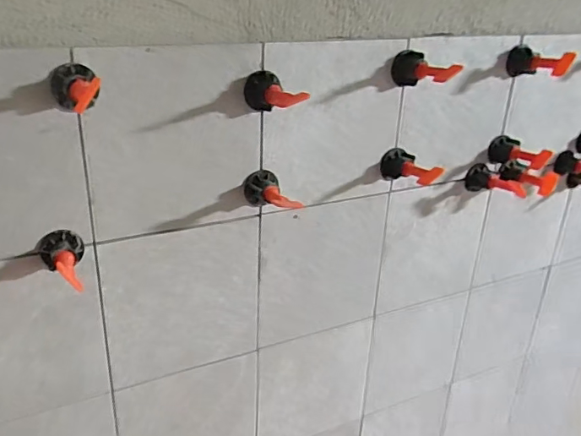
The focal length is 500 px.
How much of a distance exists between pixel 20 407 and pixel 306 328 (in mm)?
287

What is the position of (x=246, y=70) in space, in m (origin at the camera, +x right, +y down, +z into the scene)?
(-0.037, -0.120, 0.404)

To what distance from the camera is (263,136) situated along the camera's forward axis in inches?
17.11

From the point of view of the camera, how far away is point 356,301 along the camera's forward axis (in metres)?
0.569

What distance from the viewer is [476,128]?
22.17 inches

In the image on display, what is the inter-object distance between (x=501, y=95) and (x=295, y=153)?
25.9 cm

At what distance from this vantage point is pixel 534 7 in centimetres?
57.7

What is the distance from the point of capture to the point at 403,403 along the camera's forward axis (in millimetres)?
677

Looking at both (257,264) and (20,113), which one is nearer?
(20,113)

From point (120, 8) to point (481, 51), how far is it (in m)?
0.364

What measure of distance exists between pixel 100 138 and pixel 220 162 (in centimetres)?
10.4

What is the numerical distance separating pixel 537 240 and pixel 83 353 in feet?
1.915

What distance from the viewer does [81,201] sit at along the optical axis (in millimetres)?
366

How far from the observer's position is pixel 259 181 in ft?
1.440

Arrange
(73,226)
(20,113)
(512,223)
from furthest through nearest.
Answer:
(512,223), (73,226), (20,113)

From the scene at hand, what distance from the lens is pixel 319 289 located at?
53.0 centimetres

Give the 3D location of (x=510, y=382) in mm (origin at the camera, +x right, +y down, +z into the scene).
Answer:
(338, 256, 812)

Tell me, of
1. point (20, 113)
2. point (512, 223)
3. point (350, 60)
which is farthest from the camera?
point (512, 223)

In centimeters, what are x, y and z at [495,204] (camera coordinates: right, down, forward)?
(24.4, -1.5, 63.2)

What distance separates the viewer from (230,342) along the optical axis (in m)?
0.491

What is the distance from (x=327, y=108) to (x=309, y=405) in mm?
346

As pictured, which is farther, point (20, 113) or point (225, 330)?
point (225, 330)

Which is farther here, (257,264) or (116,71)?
(257,264)
